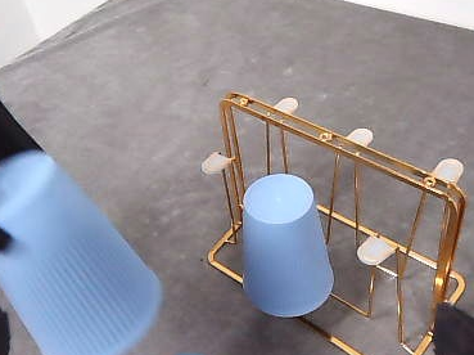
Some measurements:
**Along the gripper's pointing direction, how far is the fingertip plane from the cup at x=80, y=290?
1. 0.143 m 2. 0.210 m 3. 0.308 m 4. 0.454 m**
1.

**Lateral offset, tool tip to the cup at x=80, y=290?
1. 0.070 m left 2. 0.070 m right**
1.

